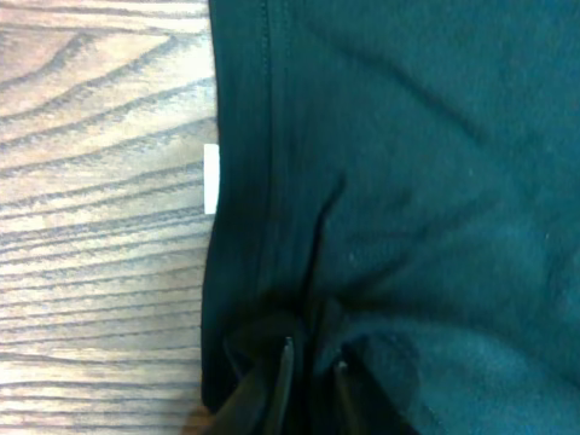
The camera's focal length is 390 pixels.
### After a vertical flip (top swapped with bottom), which half of the image would the part of the dark greenish-black cloth garment at x=451, y=290 be in, right or left?
right

### The dark greenish-black cloth garment at x=451, y=290 would linger in the frame longest under a pan in which direction, right or left?
right

